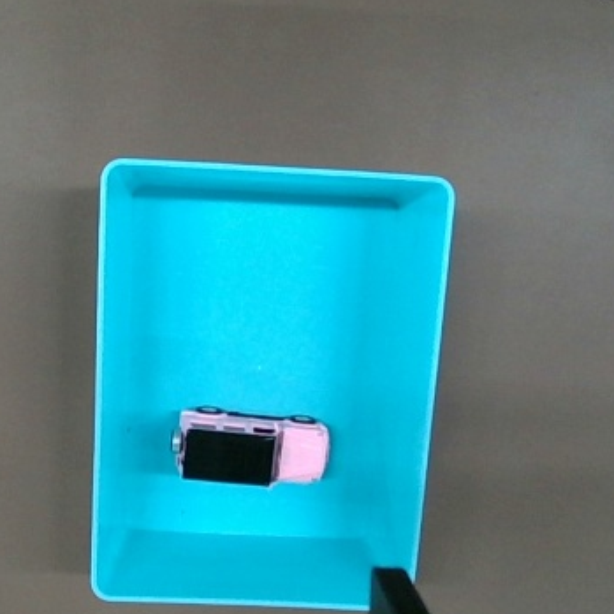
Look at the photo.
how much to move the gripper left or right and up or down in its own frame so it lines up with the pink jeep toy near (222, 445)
16 mm right, then 70 mm down

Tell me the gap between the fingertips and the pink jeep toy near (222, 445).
~370 mm

